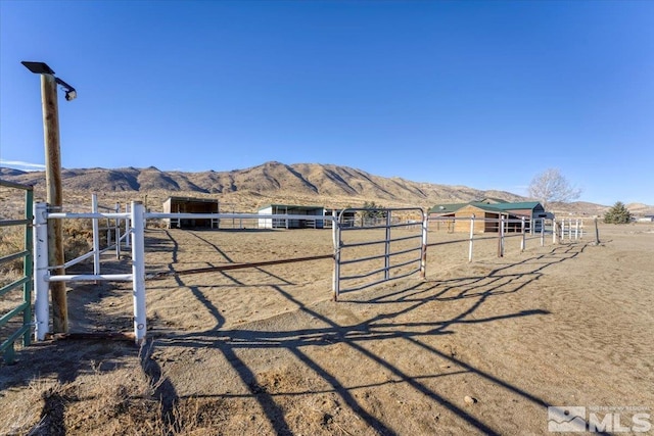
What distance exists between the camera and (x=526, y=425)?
7.72ft

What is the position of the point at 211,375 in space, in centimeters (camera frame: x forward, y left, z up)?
(285, 104, -141)

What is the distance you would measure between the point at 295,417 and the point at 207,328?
6.87 feet

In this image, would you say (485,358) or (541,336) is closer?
(485,358)

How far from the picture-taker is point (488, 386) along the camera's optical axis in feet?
9.27

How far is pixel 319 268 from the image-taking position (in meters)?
8.63

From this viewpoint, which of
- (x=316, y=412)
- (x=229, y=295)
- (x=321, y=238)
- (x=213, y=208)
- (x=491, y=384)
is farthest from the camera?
(x=213, y=208)

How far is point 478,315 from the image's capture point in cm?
463

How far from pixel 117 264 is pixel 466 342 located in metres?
8.25

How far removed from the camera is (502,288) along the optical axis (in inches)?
243

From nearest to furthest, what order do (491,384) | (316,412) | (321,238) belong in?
(316,412)
(491,384)
(321,238)

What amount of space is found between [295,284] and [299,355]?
130 inches

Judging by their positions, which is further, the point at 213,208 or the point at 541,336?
the point at 213,208

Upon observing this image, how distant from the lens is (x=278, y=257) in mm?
10617

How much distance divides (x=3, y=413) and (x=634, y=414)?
4.67 metres

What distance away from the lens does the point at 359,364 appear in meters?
3.15

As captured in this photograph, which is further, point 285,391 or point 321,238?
point 321,238

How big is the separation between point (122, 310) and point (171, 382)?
2788mm

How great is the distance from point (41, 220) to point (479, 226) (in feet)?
106

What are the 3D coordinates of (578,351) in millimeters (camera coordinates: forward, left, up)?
(3533, -2809, -1493)

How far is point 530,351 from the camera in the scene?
3496 millimetres

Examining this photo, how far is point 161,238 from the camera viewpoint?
15.7 metres

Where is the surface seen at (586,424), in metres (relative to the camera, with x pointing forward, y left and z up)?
(2.40, -1.97, -1.57)
